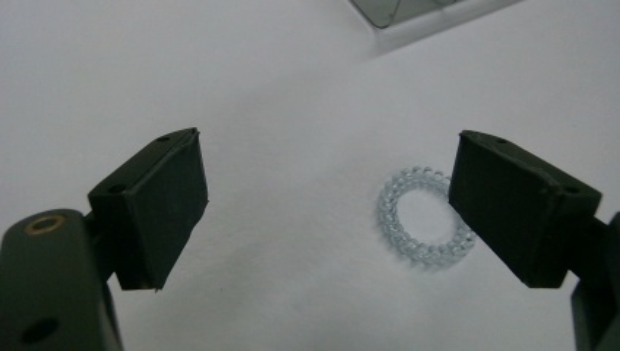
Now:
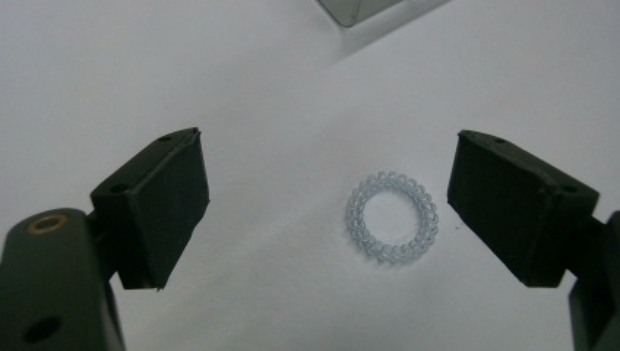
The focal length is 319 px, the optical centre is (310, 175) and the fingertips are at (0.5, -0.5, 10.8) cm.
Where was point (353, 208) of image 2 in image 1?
[386, 200]
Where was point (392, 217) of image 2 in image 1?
[427, 215]
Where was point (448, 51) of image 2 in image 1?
[481, 61]
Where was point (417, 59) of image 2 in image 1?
[451, 64]
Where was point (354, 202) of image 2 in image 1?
[387, 194]
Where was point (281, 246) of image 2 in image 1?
[304, 235]
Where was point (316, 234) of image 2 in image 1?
[343, 226]
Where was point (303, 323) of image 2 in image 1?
[323, 325]
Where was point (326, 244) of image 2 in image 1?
[354, 239]
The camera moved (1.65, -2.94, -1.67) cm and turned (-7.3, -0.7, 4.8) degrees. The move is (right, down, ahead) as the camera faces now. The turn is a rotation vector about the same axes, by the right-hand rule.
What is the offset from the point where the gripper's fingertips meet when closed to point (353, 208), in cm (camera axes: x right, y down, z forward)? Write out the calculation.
In image 1: (386, 200)
Lens distortion: small
Corrected for the turn = (386, 200) rotated by (7.3, 0.7, -4.8) degrees = (390, 153)
Disparity in y = 153 - 208 = -55 px
Pixels from centre = 153 - 175 = -22 px
Depth = (focal length * move down - pixels from centre * move ahead) / disparity = (319 * (-2.94) - (-22) * (-1.67)) / (-55) = (-937.86 - 36.74) / (-55) = -974.6 / (-55) = 17.7 cm
Right of the camera = (x - centre x) * depth / focal length = (353 - 310) * 17.7 / 319 = 2.4 cm
Down from the camera = (y - centre y) * depth / focal length = (208 - 175) * 17.7 / 319 = 1.8 cm
From the fingertips = (right, down, depth) - fingertips = (2.4, 1.8, 17.7) - (0.5, -0.5, 10.8) = (1.9, 2.3, 6.9) cm
Between the fingers? no
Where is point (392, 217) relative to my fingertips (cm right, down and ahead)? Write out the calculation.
In image 1: (427, 215)
Lens distortion: small
Corrected for the turn = (427, 215) rotated by (7.3, 0.7, -4.8) degrees = (432, 164)
Disparity in y = 164 - 217 = -53 px
Pixels from centre = 164 - 175 = -11 px
Depth = (focal length * move down - pixels from centre * move ahead) / disparity = (319 * (-2.94) - (-11) * (-1.67)) / (-53) = (-937.86 - 18.37) / (-53) = -956.23 / (-53) = 18.0 cm
Right of the camera = (x - centre x) * depth / focal length = (392 - 310) * 18.0 / 319 = 4.6 cm
Down from the camera = (y - centre y) * depth / focal length = (217 - 175) * 18.0 / 319 = 2.4 cm
From the fingertips = (right, down, depth) - fingertips = (4.6, 2.4, 18.0) - (0.5, -0.5, 10.8) = (4.1, 2.9, 7.2) cm
Between the fingers? no
